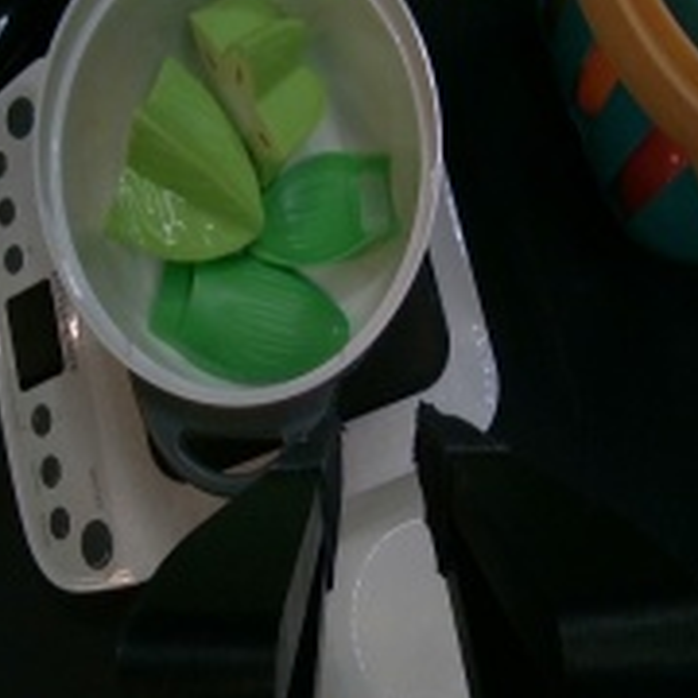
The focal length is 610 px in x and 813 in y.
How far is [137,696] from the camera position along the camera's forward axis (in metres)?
0.07

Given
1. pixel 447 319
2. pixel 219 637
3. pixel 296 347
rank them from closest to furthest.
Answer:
pixel 219 637 → pixel 296 347 → pixel 447 319

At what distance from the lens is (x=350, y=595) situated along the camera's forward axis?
9.08 inches

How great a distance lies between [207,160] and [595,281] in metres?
0.17

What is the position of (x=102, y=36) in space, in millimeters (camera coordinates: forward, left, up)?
(180, 73, 69)

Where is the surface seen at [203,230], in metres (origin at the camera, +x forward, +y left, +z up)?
(0.187, 0.044, 0.027)

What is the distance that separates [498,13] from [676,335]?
0.439 ft

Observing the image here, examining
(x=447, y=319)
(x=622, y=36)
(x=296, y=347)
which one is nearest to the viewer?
(x=622, y=36)

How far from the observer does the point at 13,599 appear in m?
0.23

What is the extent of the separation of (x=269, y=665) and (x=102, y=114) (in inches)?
5.96

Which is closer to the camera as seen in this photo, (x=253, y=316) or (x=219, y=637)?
(x=219, y=637)

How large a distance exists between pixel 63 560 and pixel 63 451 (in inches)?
1.13

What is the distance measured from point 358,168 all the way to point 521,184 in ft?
0.34

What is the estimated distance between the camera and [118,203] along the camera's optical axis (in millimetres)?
185

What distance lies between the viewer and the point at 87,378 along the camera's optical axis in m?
0.21

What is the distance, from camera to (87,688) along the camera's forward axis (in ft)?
0.73

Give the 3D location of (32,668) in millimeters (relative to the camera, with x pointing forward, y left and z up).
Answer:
(221, 117, -88)

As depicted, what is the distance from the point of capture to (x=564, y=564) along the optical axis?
0.08 m

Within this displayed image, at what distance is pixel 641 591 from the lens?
73 millimetres

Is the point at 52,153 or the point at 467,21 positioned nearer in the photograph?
the point at 52,153

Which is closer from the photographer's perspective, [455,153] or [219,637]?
[219,637]

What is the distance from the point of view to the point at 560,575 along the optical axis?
3.03 inches

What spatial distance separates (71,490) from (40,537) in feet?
0.06
